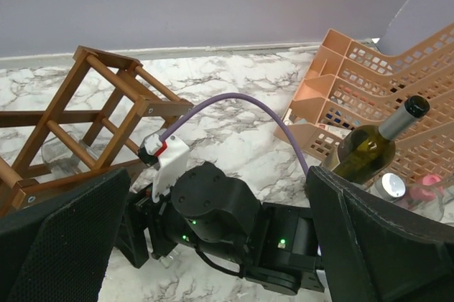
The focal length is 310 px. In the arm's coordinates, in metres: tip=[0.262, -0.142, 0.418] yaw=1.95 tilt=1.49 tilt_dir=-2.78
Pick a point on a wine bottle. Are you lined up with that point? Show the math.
Wine bottle: pixel (362, 156)
Spot straight below the gripper: (168, 296)
Offset right in the image ≈ 0.257 m
Offset up in the image ≈ 0.168 m
Image right, in the arm's axes = (cos(yaw), sin(yaw)) = (cos(1.95), sin(1.95)) = (-0.370, 0.929)
Image up, in the arm's axes = (-sin(yaw), cos(yaw)) = (-0.929, -0.370)
Move = offset right · image right + offset up · image up = 0.257 · (-0.370, 0.929) + 0.168 · (-0.929, -0.370) = (-0.251, 0.177) m
New position = tip + move = (0.262, -0.142) + (-0.251, 0.177) = (0.011, 0.035) m
Length of the move = √((-0.251)² + 0.177²) = 0.307 m
Lined up (within 0.02 m)? 0.307 ≥ 0.02, so no
